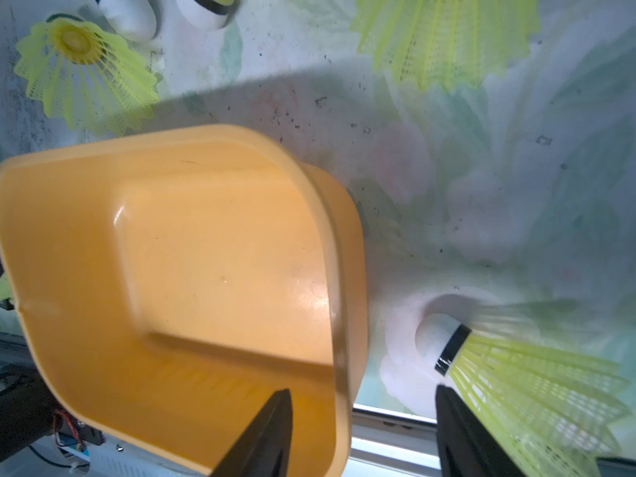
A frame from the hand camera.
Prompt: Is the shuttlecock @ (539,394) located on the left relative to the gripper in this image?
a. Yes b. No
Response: b.

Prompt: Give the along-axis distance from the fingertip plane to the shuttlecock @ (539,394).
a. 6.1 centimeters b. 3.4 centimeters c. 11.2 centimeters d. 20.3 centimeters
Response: b.

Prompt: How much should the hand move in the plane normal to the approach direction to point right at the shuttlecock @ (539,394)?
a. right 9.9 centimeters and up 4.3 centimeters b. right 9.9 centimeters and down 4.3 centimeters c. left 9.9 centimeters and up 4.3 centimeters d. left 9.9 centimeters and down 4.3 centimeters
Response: b.

